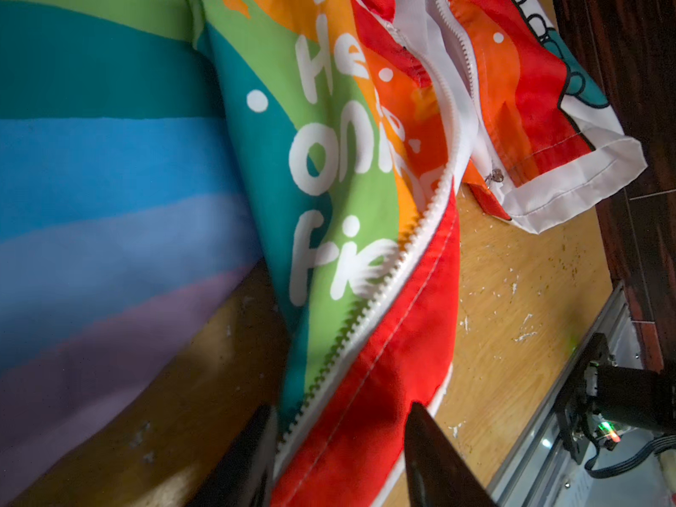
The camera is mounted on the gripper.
Camera distance of the spot at 454,164, in millimeters? 138
Camera distance of the spot at 521,323, in millimeters? 300
Camera distance of the spot at 9,74, in millimeters? 90
